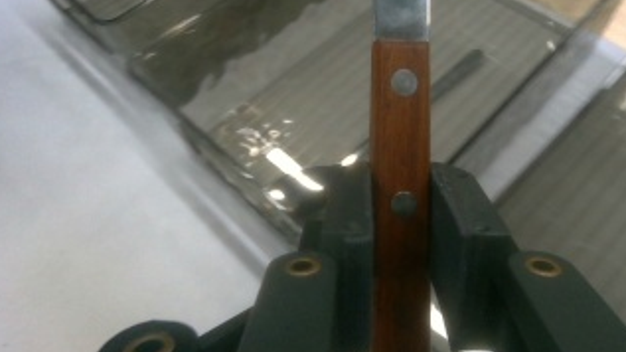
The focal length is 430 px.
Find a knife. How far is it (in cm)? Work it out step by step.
Position in the image: (399, 119)
Endpoints: (372, 168), (429, 168)
Size in pixels = 429 − 372 = 57 px
Actual size ≈ 1.2 cm
Distance from the camera = focal length × actual size ÷ size in pixels = 430 × 1.2 ÷ 57 = 9.1 cm
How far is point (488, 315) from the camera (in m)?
0.070
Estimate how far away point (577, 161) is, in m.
0.259
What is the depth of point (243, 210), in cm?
25.1
